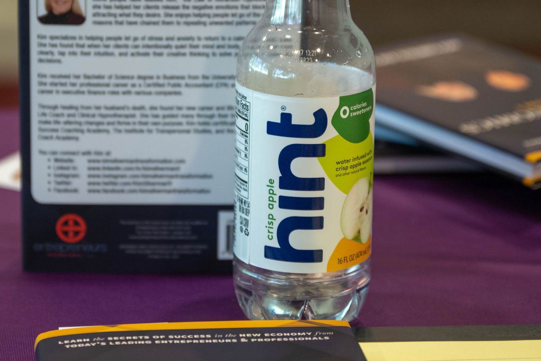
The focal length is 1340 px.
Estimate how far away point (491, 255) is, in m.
0.80
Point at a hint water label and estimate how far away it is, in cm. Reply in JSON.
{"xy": [303, 181], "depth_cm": 66.3}
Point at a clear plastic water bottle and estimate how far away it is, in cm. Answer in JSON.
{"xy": [305, 131], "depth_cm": 65.5}
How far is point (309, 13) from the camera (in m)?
0.70
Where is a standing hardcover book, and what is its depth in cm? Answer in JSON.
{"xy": [137, 39], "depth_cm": 73.5}
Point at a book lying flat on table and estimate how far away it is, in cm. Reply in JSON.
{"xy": [520, 110], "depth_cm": 90.4}
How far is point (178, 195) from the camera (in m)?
0.76
